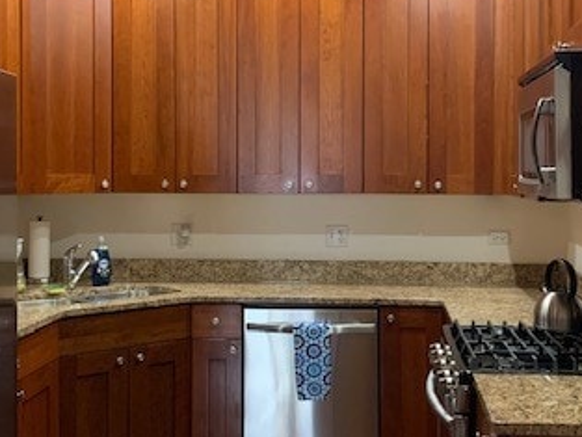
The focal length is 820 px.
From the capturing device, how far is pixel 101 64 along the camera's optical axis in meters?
3.80

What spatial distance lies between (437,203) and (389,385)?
99 centimetres

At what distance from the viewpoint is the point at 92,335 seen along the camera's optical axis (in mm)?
3335

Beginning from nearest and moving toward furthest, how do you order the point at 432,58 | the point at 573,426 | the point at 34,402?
the point at 573,426, the point at 34,402, the point at 432,58

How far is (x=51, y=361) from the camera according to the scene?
3.16 metres

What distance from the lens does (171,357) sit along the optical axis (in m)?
3.57

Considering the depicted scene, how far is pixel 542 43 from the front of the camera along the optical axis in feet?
9.21

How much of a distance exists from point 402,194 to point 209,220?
0.99m

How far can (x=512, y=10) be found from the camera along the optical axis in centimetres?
354

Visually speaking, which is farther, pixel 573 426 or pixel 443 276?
pixel 443 276

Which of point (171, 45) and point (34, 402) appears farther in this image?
point (171, 45)

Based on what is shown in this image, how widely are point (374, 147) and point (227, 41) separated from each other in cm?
84

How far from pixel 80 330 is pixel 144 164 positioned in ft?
2.94

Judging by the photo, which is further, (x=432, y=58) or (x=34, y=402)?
(x=432, y=58)

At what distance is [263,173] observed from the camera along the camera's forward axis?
12.5 feet

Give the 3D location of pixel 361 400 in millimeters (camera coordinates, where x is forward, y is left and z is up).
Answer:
(3544, -305, -781)

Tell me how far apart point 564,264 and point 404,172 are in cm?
97

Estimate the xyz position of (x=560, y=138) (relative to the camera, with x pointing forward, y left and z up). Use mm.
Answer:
(2215, -740, 220)

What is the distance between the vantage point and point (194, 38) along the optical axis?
3787 mm

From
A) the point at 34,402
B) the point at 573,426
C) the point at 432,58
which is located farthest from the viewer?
the point at 432,58

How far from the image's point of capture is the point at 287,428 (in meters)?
3.58

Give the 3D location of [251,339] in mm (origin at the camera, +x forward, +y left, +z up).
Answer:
(3575, 168, -522)

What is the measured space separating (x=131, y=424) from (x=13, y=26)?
1.76 m
